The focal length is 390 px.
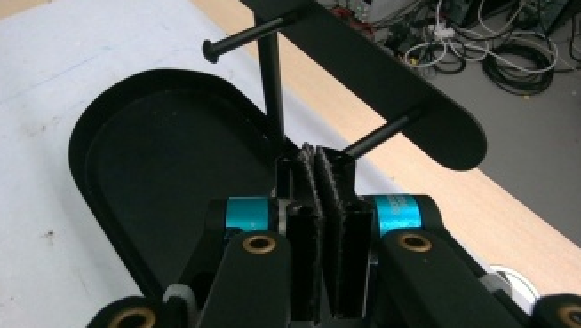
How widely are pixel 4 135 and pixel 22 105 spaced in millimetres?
37

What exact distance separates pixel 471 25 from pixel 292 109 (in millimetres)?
1353

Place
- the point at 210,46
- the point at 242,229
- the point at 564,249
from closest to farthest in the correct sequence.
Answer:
the point at 242,229 → the point at 210,46 → the point at 564,249

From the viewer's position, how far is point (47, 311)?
263 millimetres

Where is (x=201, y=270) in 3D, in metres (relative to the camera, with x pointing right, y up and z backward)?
(-0.018, -0.021, -0.075)

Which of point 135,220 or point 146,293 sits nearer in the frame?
point 146,293

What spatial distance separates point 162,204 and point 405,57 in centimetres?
124.6

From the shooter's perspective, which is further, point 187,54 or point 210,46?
point 187,54

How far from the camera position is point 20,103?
0.364 meters

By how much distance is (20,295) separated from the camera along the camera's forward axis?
10.56 inches

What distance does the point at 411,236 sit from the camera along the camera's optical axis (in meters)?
0.073

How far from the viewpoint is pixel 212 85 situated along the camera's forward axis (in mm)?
361

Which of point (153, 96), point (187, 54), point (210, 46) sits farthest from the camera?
point (187, 54)

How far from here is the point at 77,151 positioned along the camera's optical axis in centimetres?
31.6

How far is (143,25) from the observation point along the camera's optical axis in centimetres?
42.6

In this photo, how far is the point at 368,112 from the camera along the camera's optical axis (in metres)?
0.386

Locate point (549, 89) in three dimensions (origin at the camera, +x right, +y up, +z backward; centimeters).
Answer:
(86.9, 25.1, -133.7)

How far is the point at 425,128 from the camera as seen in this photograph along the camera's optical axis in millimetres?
133

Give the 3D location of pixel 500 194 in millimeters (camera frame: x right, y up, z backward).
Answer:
(183, -26, -346)

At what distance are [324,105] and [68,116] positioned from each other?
0.247 metres

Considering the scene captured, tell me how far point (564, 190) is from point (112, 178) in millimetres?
1242

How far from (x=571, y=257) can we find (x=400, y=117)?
0.279 metres

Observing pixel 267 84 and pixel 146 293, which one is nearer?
pixel 267 84
